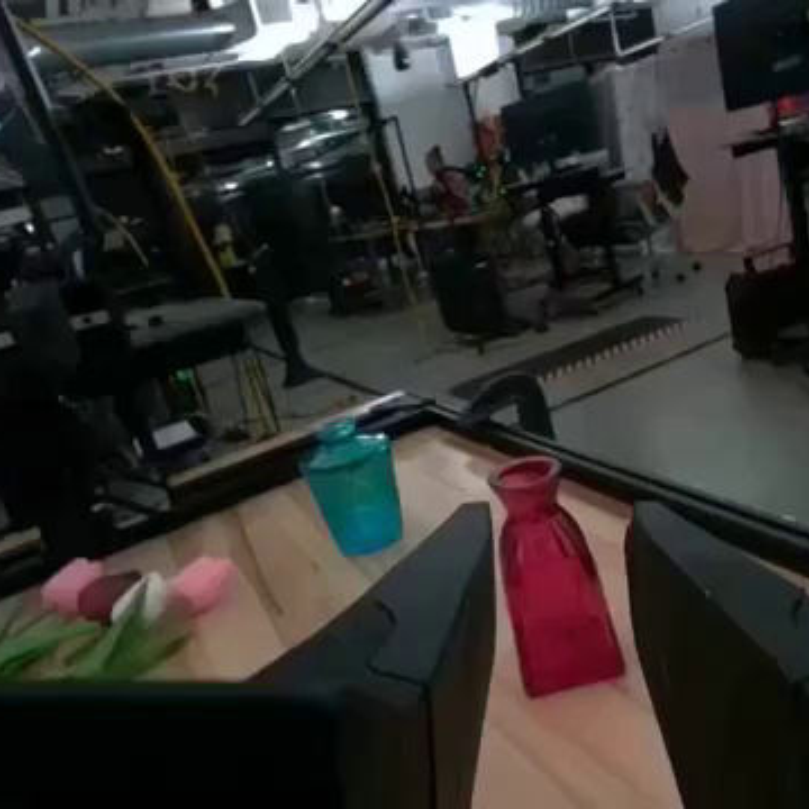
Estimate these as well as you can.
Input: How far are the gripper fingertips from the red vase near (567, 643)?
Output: Looks like 26.6cm.
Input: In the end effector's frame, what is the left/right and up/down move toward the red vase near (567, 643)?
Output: Shift 2.3cm right and 17.7cm down.
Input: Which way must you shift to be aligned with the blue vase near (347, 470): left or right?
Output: I'm going with left.
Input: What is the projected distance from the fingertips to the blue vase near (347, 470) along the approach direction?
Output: 39.1cm forward.
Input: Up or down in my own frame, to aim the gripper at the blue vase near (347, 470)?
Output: It's down in the gripper's frame.
